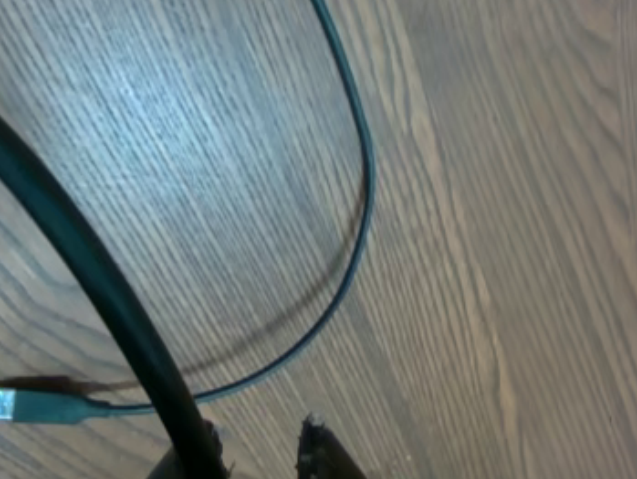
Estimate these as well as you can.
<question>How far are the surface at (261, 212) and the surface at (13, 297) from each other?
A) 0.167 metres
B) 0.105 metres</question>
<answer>B) 0.105 metres</answer>
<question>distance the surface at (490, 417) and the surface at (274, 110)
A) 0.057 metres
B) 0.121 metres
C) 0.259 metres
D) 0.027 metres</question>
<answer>C) 0.259 metres</answer>
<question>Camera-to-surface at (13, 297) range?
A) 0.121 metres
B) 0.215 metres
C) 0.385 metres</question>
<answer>B) 0.215 metres</answer>
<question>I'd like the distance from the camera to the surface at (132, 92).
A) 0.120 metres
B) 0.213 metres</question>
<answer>B) 0.213 metres</answer>
